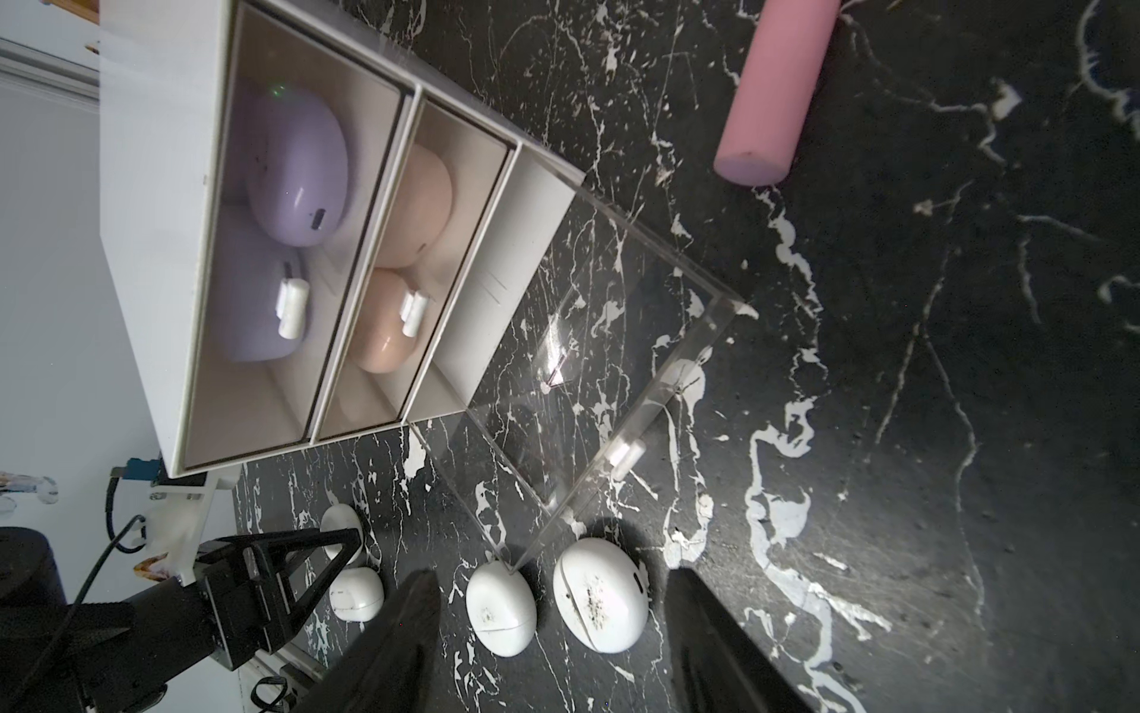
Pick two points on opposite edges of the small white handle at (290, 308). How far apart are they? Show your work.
Real span ≈ 2.2 cm
Opposite edges: (287, 338), (295, 278)
Apparent span = √((295 - 287)² + (338 - 278)²) = 61 px
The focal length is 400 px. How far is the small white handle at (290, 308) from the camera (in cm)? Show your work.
Distance from the camera = focal length × real span / apparent span = 400 × 2.2 / 61 = 14.4 cm
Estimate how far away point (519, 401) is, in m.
0.237
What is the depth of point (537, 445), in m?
0.231
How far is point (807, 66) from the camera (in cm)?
13.3
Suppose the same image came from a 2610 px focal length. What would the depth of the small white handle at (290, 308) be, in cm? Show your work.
Distance from the camera = focal length × real span / apparent span = 2610 × 2.2 / 61 = 94.1 cm
